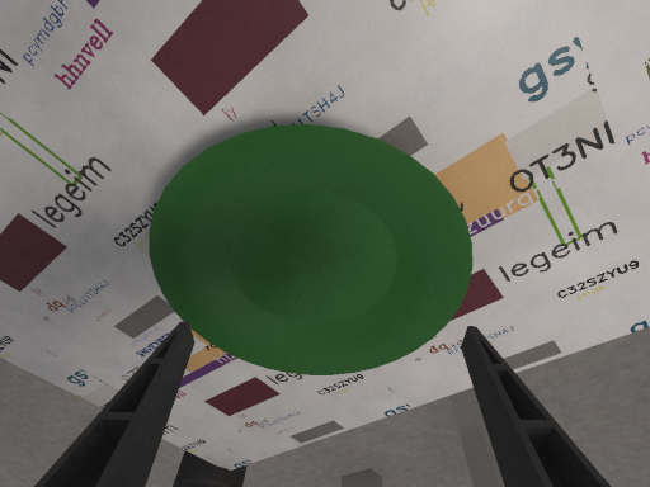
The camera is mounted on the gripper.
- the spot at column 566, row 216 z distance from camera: 225 mm.
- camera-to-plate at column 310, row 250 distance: 245 mm.
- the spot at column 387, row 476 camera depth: 2342 mm.
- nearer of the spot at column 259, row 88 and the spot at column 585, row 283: The spot at column 259, row 88.
